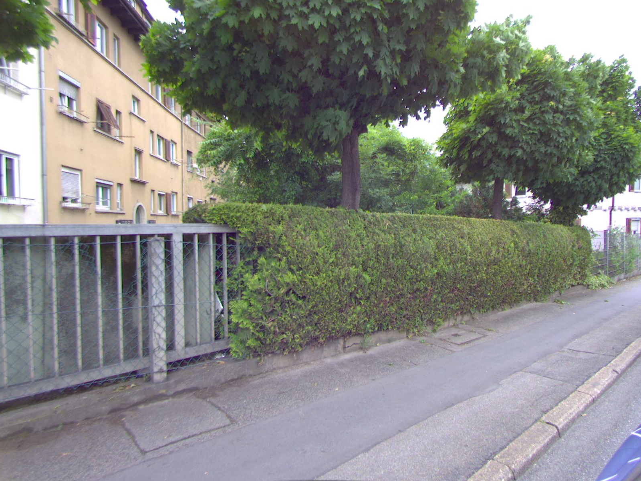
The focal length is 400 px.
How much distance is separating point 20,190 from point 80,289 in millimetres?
10511

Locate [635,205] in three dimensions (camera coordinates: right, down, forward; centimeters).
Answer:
(2094, -222, 2612)

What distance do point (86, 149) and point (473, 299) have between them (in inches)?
559

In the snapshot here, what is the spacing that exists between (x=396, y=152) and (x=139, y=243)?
10617mm

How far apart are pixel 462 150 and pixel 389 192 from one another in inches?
238

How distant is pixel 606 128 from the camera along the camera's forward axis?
9303mm

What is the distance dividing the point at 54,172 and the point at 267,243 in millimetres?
12008

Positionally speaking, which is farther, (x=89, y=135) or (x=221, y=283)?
(x=89, y=135)

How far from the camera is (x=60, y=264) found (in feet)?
9.45

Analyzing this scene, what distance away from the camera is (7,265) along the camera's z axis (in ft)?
8.85

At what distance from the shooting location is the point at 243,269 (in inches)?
144

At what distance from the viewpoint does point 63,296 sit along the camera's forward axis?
2.91 metres

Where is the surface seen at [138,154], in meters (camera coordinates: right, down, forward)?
(-8.74, -3.95, 19.14)

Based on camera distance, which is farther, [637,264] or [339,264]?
[637,264]

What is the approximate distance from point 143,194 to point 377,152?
39.4 feet

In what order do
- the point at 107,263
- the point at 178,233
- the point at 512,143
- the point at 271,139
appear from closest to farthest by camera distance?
1. the point at 107,263
2. the point at 178,233
3. the point at 271,139
4. the point at 512,143

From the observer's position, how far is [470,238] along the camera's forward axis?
20.0 feet

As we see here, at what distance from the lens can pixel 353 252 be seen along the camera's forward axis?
14.3 feet

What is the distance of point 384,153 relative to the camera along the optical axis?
11.2m

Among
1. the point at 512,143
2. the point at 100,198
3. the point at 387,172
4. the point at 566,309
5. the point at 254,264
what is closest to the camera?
the point at 254,264

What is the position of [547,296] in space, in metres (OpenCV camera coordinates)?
(4.80, 1.13, 8.37)

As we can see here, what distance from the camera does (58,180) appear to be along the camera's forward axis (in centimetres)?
1272

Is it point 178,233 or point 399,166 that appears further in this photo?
point 399,166
